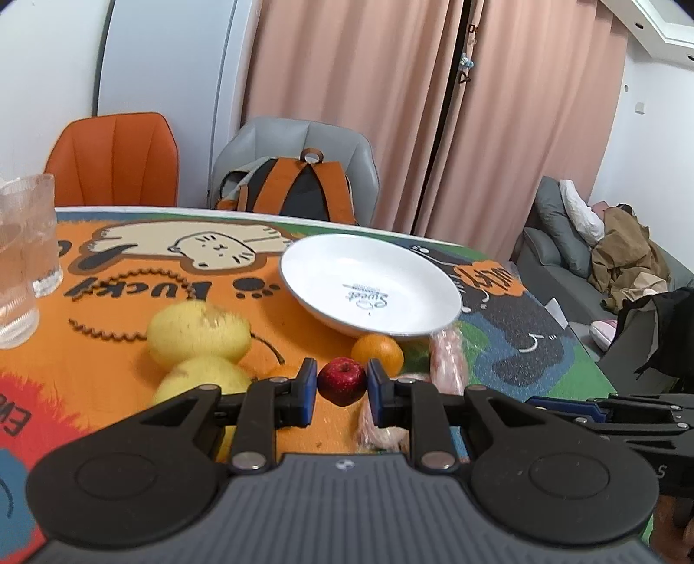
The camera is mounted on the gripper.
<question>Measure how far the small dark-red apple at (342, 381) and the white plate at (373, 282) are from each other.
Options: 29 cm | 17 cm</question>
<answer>29 cm</answer>
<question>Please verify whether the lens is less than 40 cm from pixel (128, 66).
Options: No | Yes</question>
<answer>No</answer>
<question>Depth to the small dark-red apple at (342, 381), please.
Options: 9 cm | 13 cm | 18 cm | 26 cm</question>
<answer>13 cm</answer>
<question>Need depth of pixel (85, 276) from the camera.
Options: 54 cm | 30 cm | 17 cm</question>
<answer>30 cm</answer>
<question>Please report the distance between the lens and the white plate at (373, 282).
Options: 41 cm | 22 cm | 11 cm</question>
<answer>41 cm</answer>
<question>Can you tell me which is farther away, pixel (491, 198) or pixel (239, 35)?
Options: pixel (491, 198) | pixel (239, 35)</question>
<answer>pixel (491, 198)</answer>
